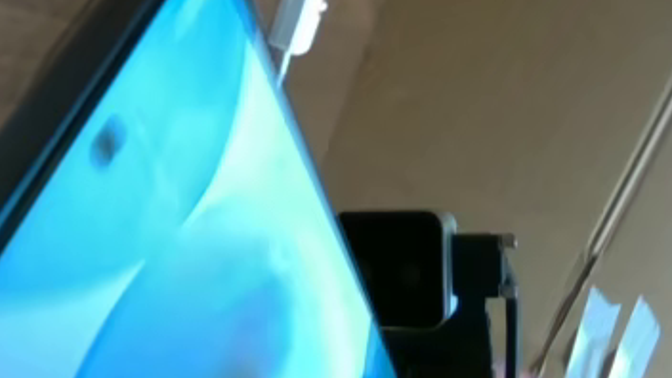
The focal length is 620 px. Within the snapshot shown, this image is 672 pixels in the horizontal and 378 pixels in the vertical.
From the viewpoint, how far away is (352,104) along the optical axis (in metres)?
0.976

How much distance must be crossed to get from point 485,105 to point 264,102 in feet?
2.862

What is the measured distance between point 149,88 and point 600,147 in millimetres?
916

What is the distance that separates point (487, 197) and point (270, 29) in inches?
19.80

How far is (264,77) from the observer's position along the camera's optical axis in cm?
8.6

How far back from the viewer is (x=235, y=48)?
0.078 meters

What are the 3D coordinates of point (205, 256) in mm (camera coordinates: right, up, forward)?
(-16, -8, 77)

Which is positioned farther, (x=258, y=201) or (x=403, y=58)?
(x=403, y=58)

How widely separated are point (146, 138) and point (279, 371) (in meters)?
0.047

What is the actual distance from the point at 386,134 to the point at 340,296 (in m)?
0.863

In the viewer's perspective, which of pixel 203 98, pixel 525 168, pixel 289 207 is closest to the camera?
pixel 203 98

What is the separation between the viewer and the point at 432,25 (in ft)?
3.026

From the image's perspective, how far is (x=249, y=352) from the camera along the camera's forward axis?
8.8 centimetres

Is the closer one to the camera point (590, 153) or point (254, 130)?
point (254, 130)

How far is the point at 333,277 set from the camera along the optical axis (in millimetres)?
112

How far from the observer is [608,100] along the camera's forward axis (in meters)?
0.871

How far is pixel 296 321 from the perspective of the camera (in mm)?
100

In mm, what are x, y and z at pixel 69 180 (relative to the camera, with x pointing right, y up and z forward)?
(-23, 1, 55)

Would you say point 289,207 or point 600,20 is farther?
point 600,20

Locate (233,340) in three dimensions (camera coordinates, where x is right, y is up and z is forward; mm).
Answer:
(-14, -20, 84)

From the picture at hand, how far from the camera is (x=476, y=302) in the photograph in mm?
210

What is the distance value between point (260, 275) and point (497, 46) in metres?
0.876

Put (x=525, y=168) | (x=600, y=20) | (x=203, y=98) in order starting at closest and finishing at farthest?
(x=203, y=98) → (x=600, y=20) → (x=525, y=168)
